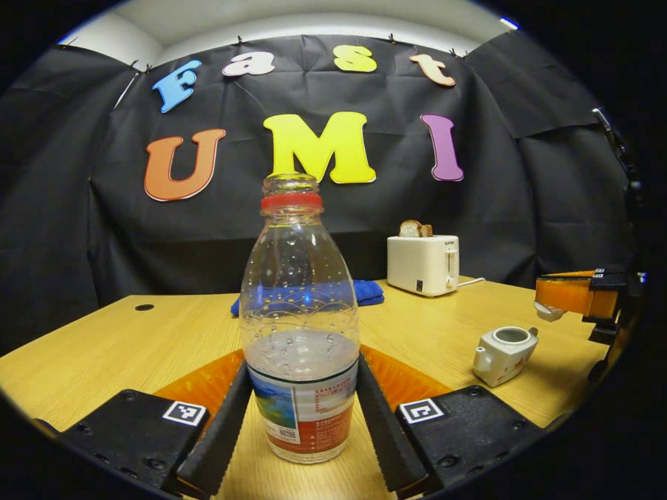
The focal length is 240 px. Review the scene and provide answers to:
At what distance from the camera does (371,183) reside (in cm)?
68.5

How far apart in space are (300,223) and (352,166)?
63.7 centimetres

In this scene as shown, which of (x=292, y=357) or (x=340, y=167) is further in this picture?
(x=340, y=167)

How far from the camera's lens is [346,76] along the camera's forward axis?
0.699 meters

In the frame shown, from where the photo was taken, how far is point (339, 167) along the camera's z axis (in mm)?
673

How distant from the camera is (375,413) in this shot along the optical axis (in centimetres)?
8.0

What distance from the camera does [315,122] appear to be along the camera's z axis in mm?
667

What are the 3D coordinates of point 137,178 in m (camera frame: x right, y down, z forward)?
(-0.646, -0.281, 0.543)

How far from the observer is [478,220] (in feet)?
2.352

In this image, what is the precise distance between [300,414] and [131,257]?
0.784 meters

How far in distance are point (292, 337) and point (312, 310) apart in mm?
17

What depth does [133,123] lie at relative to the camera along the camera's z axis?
0.527 meters

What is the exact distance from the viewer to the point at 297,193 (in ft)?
0.347

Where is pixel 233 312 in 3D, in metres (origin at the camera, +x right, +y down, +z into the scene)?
(-0.199, 0.146, 0.426)

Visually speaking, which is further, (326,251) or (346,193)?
(346,193)

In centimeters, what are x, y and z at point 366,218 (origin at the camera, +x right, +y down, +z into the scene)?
(9.8, -10.6, 68.4)

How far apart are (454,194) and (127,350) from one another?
3.176 ft

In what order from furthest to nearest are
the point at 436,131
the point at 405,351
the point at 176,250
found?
the point at 436,131 > the point at 176,250 > the point at 405,351

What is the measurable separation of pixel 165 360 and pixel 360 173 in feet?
2.312

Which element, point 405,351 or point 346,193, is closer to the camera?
point 405,351

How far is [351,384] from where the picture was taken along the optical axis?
108 mm

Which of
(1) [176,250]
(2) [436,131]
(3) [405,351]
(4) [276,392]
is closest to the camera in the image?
(4) [276,392]

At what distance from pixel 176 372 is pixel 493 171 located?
1.078 meters
